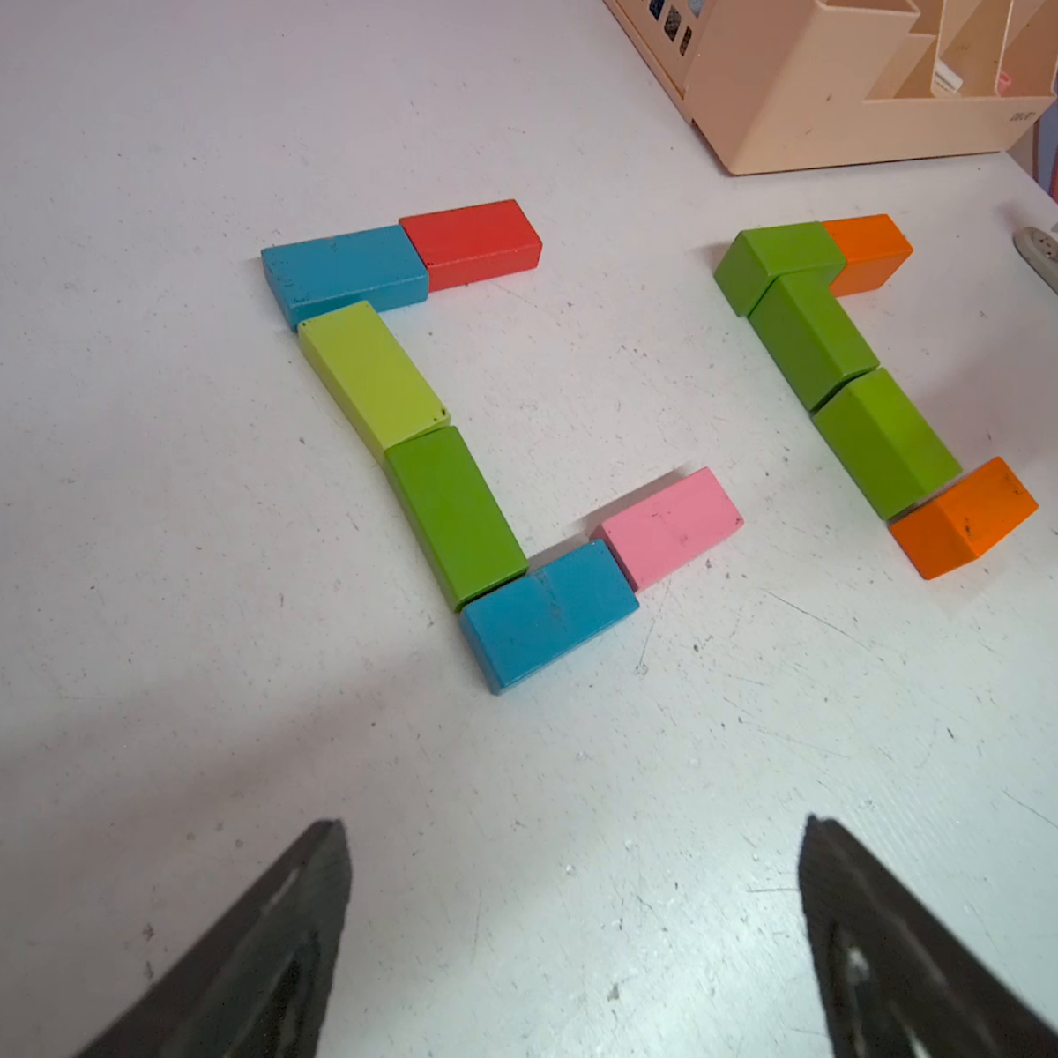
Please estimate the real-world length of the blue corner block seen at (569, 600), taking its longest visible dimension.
about 0.060 m

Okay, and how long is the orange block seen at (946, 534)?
about 0.064 m

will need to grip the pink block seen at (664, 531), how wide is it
about 0.029 m

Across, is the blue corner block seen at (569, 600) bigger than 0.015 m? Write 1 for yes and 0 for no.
1

